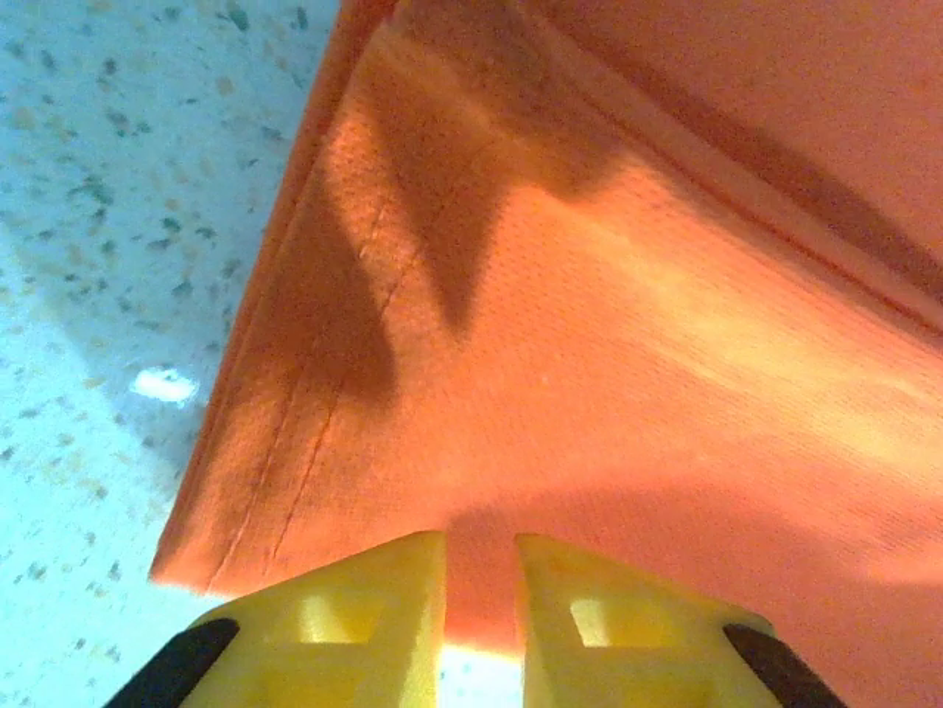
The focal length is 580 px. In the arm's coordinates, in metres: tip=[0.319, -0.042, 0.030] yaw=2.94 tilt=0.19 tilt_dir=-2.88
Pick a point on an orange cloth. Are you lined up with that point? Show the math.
Orange cloth: pixel (538, 310)
Where the gripper would land: (463, 496)
Gap right in the image ≈ 0.013 m
Gap up in the image ≈ 0.037 m
Image right, in the arm's axes = (cos(yaw), sin(yaw)) = (cos(2.94), sin(2.94)) = (-0.980, 0.200)
Image up, in the arm's axes = (-sin(yaw), cos(yaw)) = (-0.200, -0.980)
Move = gap right * image right + gap up * image up = 0.013 * (-0.980, 0.200) + 0.037 * (-0.200, -0.980) = (-0.020, -0.034) m
Goal = tip + move = (0.319, -0.042) + (-0.020, -0.034) = (0.299, -0.076) m
Length of the move = sqrt((-0.020)^2 + (-0.034)^2) = 0.039 m
Lined up (within 0.02 m)? 0.039 >= 0.02, so no
